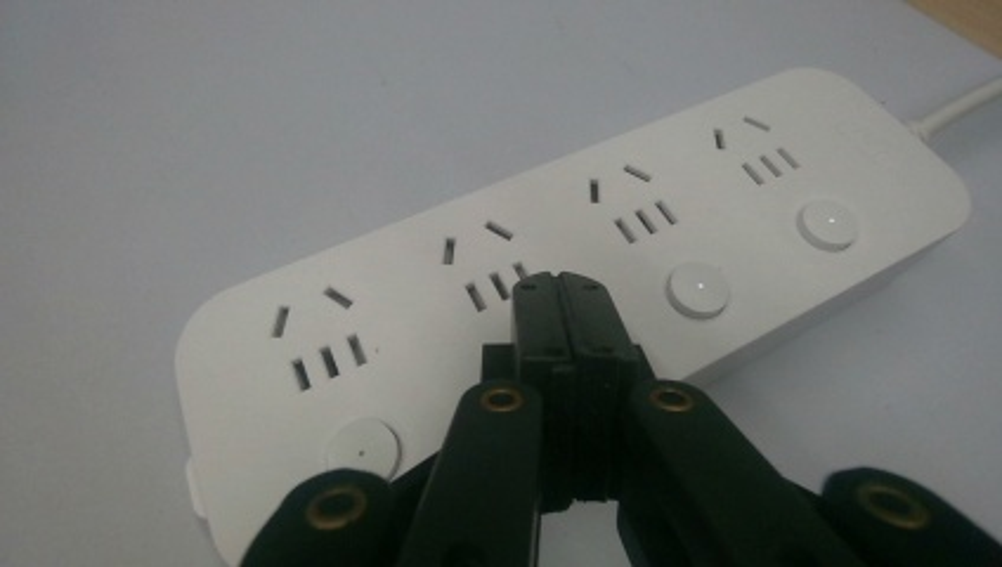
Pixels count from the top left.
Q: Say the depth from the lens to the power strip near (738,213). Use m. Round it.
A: Approximately 0.13m
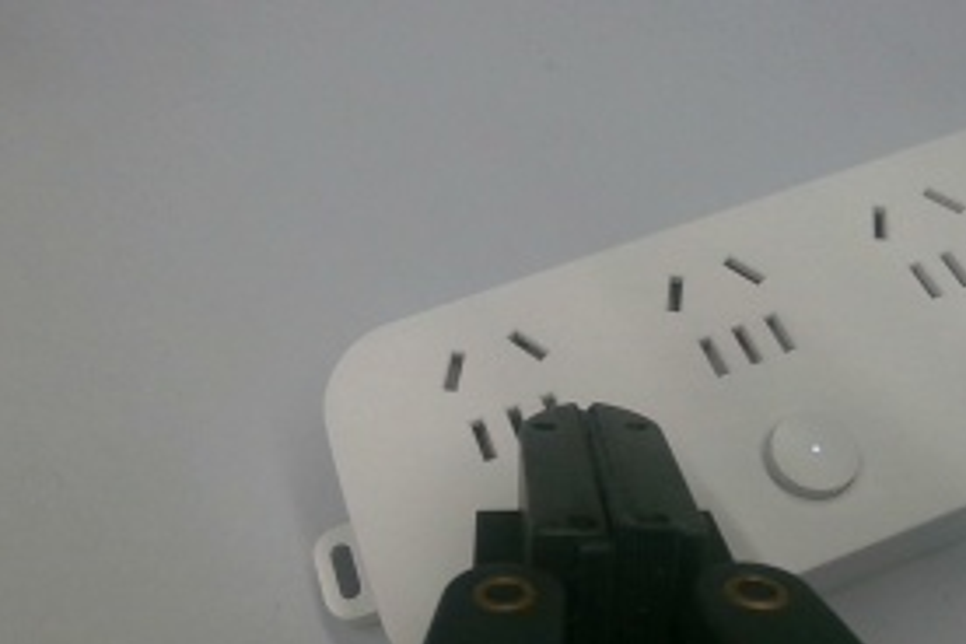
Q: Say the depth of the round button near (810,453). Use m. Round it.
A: Approximately 0.12m
